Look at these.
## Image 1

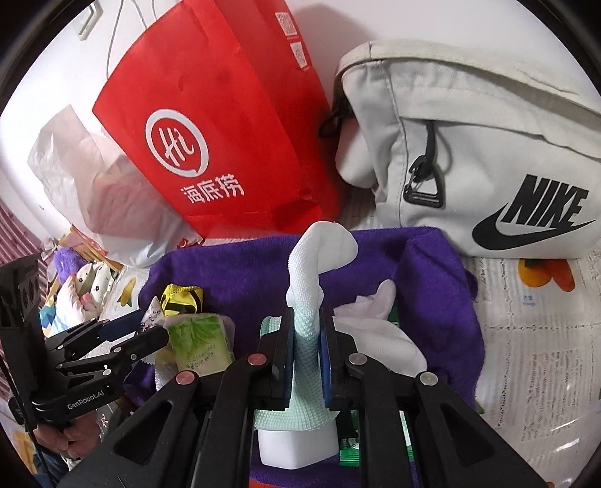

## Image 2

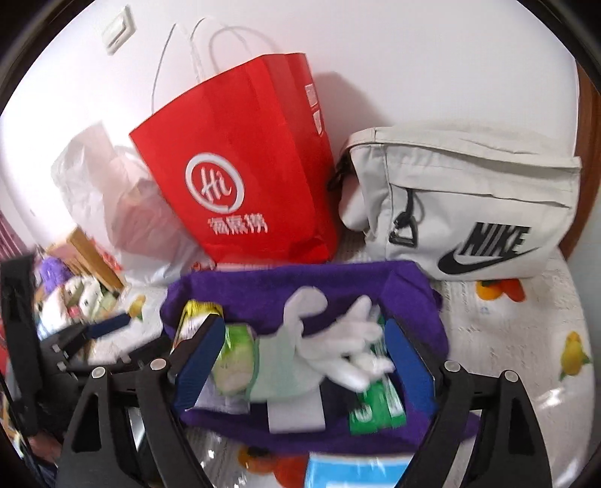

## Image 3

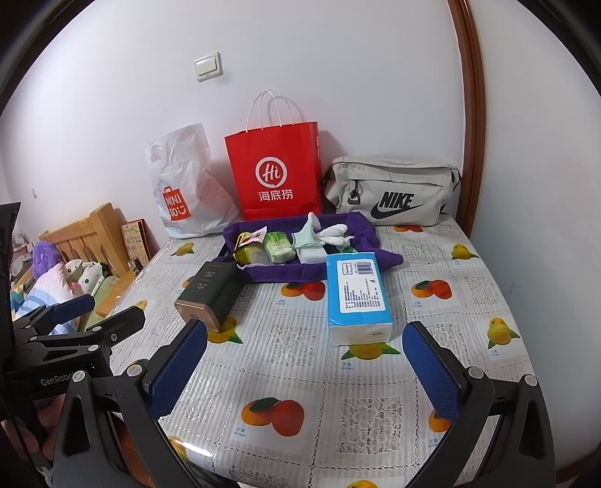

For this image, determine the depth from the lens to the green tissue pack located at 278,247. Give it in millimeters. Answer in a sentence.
The green tissue pack located at 278,247 sits about 496 millimeters away.
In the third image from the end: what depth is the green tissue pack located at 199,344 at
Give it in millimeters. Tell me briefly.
Somewhere near 178 millimeters.
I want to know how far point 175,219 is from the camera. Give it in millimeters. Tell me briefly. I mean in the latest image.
About 594 millimeters.
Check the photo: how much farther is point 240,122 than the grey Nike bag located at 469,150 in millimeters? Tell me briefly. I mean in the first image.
39 millimeters farther.
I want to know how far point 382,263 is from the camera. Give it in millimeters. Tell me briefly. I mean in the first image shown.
Estimated at 190 millimeters.
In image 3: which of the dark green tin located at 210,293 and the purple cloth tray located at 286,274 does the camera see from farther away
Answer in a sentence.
The purple cloth tray is the more distant one.
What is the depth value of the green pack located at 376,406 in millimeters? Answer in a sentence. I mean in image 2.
It's 177 millimeters away.
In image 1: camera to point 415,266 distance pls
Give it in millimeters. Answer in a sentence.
The depth is 153 millimeters.
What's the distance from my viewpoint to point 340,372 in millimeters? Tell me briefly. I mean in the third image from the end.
73 millimeters.
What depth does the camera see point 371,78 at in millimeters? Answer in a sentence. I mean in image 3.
It's 494 millimeters away.
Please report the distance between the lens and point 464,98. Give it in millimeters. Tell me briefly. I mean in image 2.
About 206 millimeters from the camera.
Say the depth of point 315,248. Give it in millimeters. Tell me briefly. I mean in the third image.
Maybe 470 millimeters.
